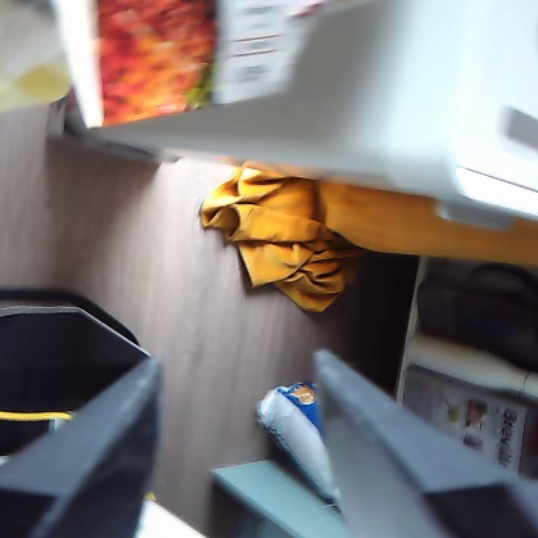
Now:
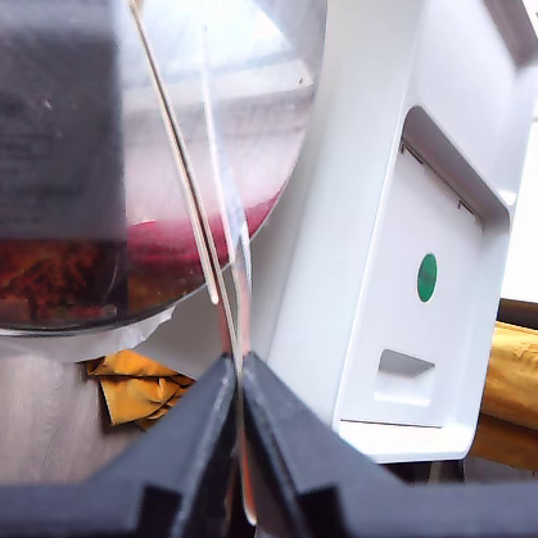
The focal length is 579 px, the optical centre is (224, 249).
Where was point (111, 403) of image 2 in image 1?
[250, 266]
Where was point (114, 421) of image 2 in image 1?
[255, 283]
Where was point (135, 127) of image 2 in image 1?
out of view
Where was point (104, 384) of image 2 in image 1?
[242, 249]
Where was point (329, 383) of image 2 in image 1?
[446, 122]
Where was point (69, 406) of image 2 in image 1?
[213, 268]
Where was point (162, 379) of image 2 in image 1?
[296, 244]
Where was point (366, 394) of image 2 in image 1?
[489, 151]
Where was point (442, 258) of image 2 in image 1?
out of view
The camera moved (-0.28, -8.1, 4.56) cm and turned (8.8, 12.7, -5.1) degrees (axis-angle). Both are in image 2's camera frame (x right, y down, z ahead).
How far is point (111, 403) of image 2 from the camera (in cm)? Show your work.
Same point in image 1: (250, 266)
Lens distortion: small
With the camera's turn undone = (250, 266) rotated by (-8.8, -12.7, 5.1) degrees = (114, 354)
Shift in y = 354 - 403 = -49 px
Pixels from centre = 354 - 249 = 105 px
Depth = (focal length * move down - pixels from centre * move ahead) / shift = (579 * (-8.1) - 105 * 4.56) / (-49) = (-4689.9 - 478.8) / (-49) = -5168.7 / (-49) = 105.5 cm
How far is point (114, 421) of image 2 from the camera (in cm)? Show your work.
Same point in image 1: (255, 283)
Lens distortion: small
With the camera's turn undone = (255, 283) rotated by (-8.8, -12.7, 5.1) degrees = (118, 372)
Shift in y = 372 - 421 = -49 px
Pixels from centre = 372 - 249 = 123 px
Depth = (focal length * move down - pixels from centre * move ahead) / shift = (579 * (-8.1) - 123 * 4.56) / (-49) = (-4689.9 - 560.88) / (-49) = -5250.78 / (-49) = 107.2 cm
